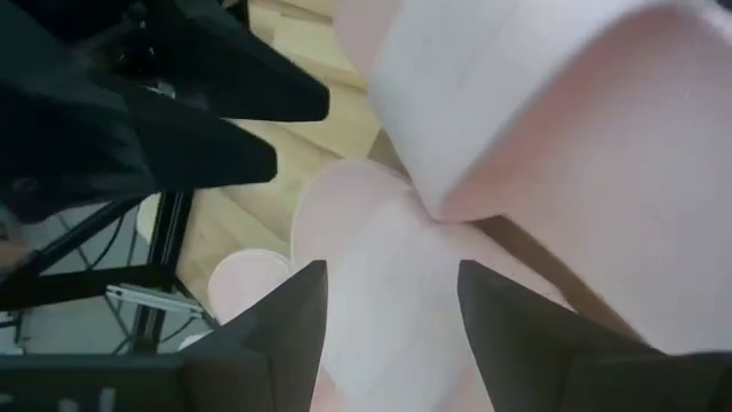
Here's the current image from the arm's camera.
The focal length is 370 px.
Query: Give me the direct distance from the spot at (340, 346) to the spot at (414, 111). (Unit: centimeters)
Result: I get 10.7cm.
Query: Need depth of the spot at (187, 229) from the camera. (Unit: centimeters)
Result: That's 65.3cm.
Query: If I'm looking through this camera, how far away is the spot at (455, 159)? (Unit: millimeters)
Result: About 129mm from the camera.
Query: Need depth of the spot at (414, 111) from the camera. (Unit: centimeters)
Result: Around 14.3cm.
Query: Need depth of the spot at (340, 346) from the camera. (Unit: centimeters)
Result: It's 16.9cm away.
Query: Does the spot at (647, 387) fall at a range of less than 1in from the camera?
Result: No
